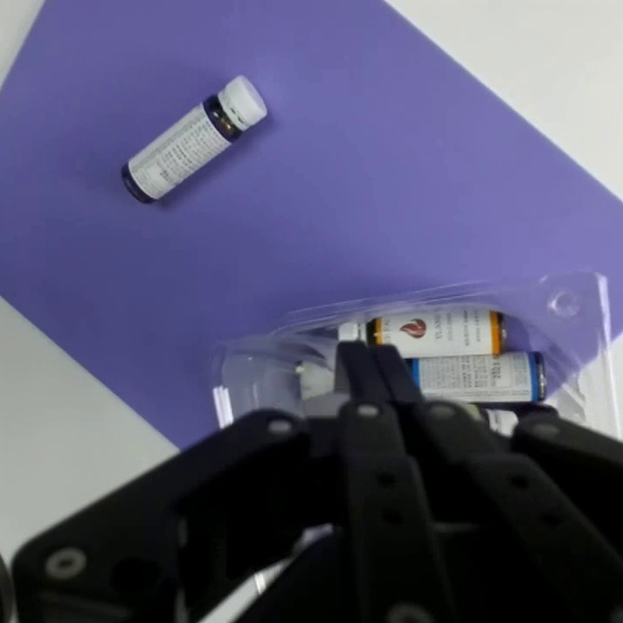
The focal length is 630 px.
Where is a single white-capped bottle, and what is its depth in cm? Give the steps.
Location: (184, 150)
Edge pixels: (129, 190), (257, 92)
Apparent size = sqrt((257 - 129)^2 + (190 - 92)^2) = 161 px
Actual size ≈ 8.1 cm
Depth = focal length * actual size / apparent size = 630 * 8.1 / 161 = 31.7 cm
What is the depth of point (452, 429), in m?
0.12
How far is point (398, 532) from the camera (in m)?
0.09
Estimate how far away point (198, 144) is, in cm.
30.7
